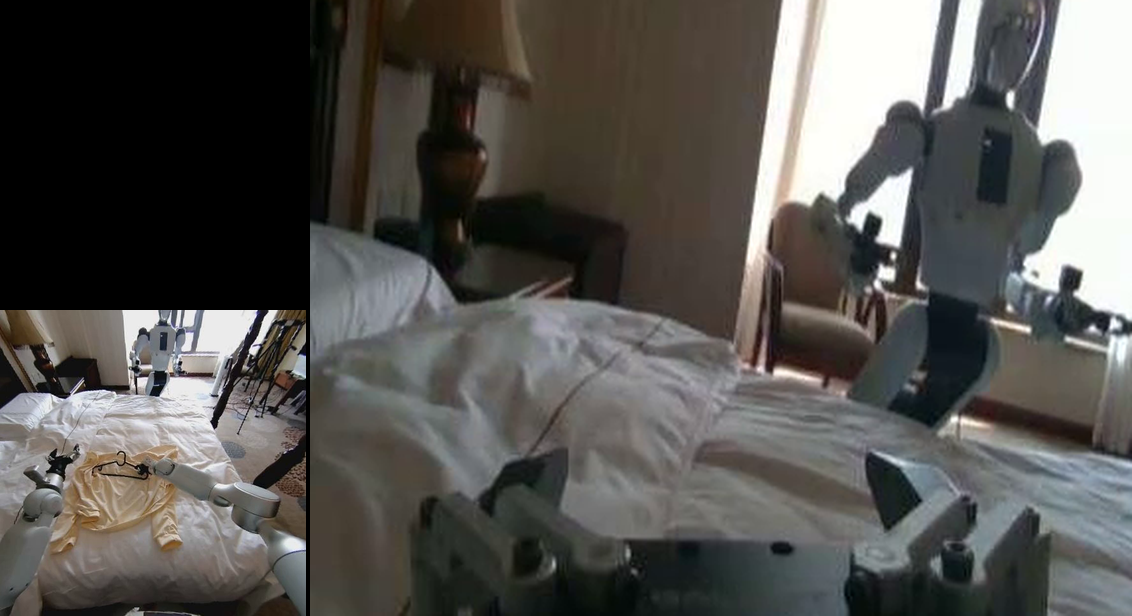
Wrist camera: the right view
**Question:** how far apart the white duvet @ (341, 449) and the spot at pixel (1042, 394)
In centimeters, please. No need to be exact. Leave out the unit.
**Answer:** 446

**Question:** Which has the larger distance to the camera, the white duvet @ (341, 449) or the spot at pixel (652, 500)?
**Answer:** spot at pixel (652, 500)

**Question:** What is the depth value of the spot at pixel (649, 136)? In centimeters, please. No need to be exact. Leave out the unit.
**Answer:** 330

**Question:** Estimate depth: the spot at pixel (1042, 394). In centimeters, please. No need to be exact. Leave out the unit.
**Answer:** 433

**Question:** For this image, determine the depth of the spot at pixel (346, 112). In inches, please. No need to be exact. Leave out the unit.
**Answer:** 66

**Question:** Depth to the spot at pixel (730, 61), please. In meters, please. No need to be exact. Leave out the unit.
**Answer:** 3.29

